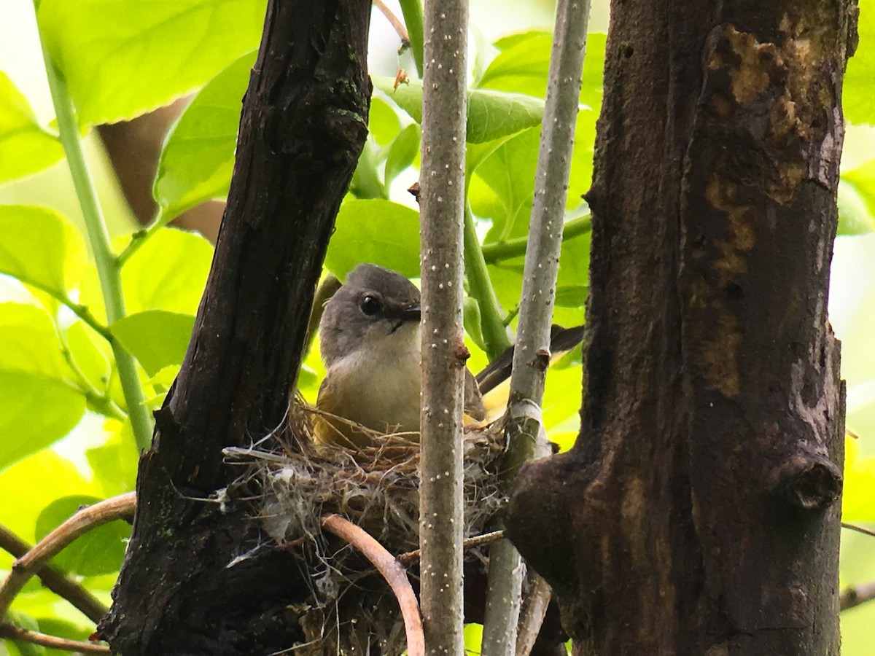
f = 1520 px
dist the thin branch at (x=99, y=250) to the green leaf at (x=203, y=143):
4.3 cm
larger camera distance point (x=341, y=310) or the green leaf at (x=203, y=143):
Point (x=341, y=310)
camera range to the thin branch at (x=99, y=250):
36.7 cm
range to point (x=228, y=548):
31.1 cm
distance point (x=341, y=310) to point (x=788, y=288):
22.5 cm
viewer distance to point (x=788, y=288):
24.4 cm
